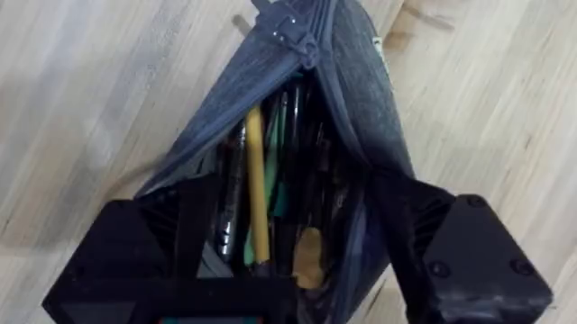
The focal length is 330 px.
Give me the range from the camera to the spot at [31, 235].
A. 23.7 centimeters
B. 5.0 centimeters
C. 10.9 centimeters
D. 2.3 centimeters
A.
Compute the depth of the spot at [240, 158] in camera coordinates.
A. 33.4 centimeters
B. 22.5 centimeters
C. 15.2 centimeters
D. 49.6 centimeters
B.
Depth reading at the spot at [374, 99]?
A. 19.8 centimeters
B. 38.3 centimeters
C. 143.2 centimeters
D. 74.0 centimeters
A.
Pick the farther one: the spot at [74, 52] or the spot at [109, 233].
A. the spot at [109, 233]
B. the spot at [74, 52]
B.
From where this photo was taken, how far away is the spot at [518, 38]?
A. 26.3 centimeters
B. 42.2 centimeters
A.
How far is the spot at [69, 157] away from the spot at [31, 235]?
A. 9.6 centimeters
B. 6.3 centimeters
B.
